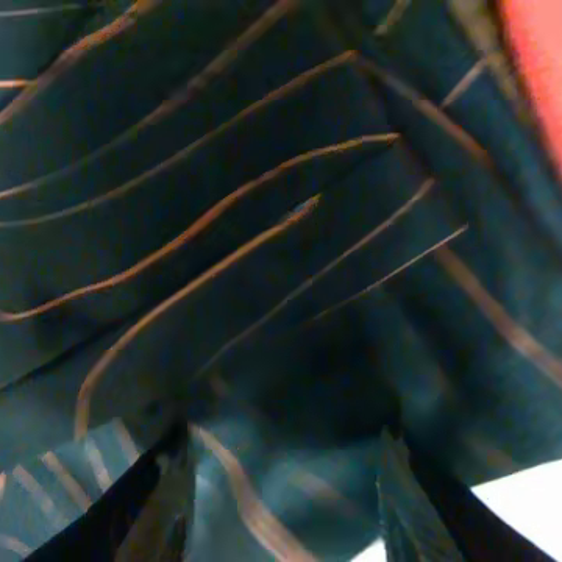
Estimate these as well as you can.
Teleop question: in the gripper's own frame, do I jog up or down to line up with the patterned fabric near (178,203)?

Up

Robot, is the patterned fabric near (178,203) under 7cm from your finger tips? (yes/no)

Yes

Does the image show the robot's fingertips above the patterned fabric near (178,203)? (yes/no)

No

